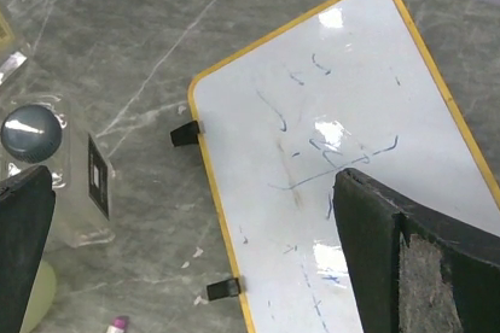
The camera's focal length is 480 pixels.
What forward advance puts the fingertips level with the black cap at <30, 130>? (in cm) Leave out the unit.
9.5
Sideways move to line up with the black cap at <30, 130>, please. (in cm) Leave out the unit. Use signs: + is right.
-10.7
